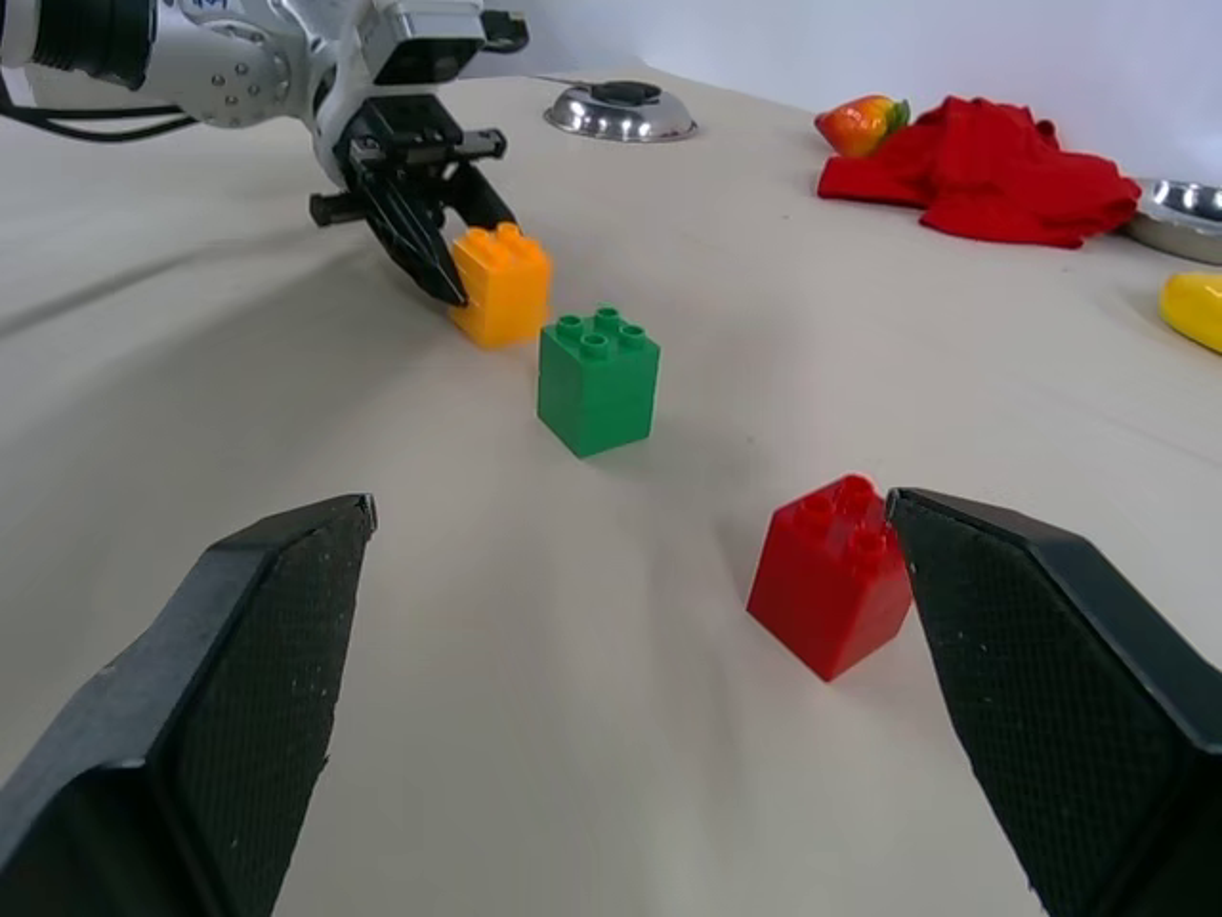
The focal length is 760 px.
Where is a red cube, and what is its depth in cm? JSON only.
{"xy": [829, 593], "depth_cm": 18.9}
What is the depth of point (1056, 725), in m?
0.068
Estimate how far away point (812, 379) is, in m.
0.331
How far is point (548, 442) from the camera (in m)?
0.282
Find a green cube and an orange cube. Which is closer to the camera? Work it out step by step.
Green cube: pixel (600, 362), depth: about 25.3 cm
Orange cube: pixel (503, 266), depth: about 31.1 cm
Depths: 25.3 < 31.1
Closer: green cube
